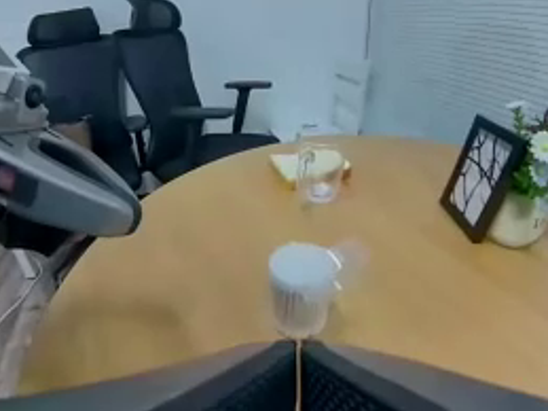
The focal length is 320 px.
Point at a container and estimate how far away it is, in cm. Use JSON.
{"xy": [303, 284], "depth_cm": 24.4}
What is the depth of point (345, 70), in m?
1.79
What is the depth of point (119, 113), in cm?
145.6
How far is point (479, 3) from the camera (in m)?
0.92
